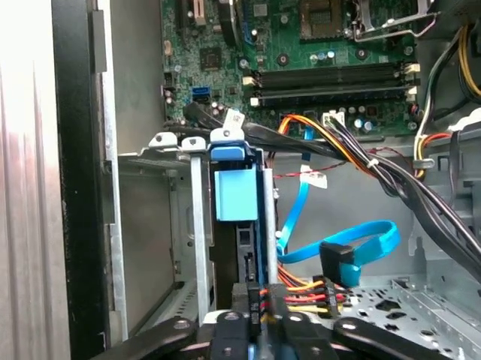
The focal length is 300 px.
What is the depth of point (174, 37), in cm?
29.8
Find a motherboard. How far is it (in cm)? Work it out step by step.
Position in the image: (267, 59)
Edges: (164, 62), (418, 69)
Size in the image = √((418 − 164)² + (69 − 62)²) = 254 px
Actual size ≈ 23.8 cm
Depth = focal length × actual size ÷ size in the image = 300 × 23.8 ÷ 254 = 28.1 cm
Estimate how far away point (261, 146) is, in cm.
23.4
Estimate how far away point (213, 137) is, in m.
0.15
